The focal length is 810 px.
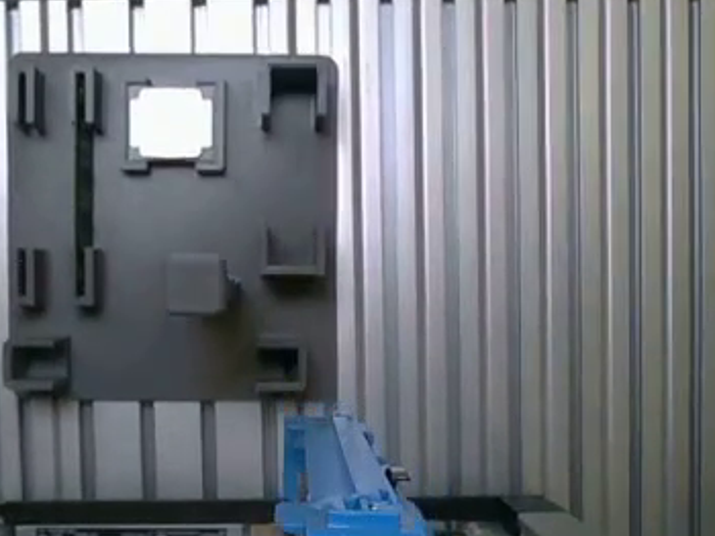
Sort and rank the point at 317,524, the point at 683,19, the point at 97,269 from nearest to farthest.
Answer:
1. the point at 317,524
2. the point at 97,269
3. the point at 683,19

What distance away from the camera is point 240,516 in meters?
0.48

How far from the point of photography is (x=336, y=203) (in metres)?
0.52

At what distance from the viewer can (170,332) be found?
19.63 inches

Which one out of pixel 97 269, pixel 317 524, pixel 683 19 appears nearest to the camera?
pixel 317 524

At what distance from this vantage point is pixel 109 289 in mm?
495

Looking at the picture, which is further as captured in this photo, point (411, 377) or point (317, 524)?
point (411, 377)

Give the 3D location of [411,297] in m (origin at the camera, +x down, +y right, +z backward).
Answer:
(0.020, 0.034, -0.522)

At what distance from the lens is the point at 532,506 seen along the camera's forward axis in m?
0.48

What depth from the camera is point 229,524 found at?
1.570 ft

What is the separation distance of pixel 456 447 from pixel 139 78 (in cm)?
30.4

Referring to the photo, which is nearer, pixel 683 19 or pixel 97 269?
pixel 97 269

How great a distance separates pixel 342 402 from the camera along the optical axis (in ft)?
1.68

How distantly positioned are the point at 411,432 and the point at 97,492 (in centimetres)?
20.4

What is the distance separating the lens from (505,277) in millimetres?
530

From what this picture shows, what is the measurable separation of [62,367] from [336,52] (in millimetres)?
261

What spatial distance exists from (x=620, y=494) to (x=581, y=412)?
0.195ft

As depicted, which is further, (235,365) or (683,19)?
(683,19)

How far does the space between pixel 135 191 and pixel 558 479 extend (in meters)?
0.33

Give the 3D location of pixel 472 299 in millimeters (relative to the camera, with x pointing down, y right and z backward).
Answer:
(21, 73, -526)

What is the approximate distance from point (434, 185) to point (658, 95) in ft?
0.52

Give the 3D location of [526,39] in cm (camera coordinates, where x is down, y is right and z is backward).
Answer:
(-14.4, 10.6, -54.4)

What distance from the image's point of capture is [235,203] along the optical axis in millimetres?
505
